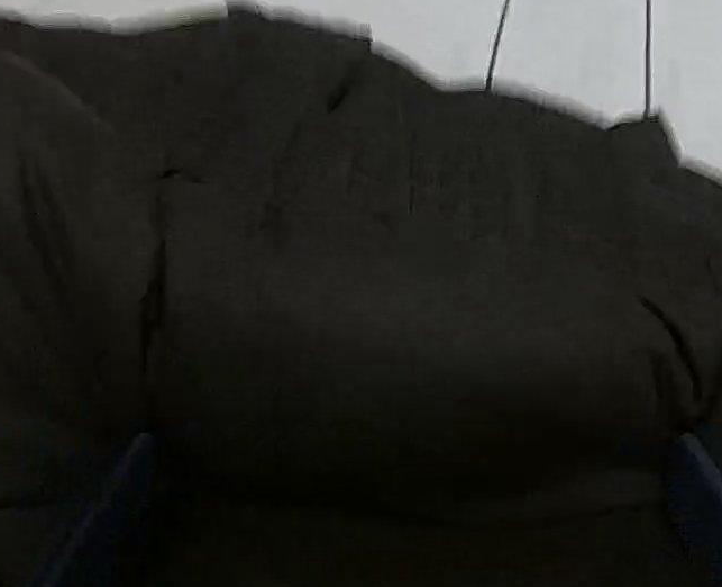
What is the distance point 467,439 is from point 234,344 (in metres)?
0.051

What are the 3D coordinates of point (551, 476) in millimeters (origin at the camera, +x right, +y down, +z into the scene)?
(40, 40, 141)

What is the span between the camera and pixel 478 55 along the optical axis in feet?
0.942

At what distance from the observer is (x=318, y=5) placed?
0.328 meters

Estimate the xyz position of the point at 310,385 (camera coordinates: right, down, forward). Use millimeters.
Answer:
(-10, 19, 139)

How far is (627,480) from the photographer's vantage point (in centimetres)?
14.1

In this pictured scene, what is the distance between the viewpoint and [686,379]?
0.139 meters

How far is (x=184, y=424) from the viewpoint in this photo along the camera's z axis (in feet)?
0.467

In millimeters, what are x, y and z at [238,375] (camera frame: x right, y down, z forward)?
(-25, 17, 141)

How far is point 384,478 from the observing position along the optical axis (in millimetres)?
141

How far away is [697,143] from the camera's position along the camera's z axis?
24.3 centimetres

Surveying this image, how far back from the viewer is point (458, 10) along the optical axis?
1.002 feet

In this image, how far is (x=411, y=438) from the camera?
0.453 feet
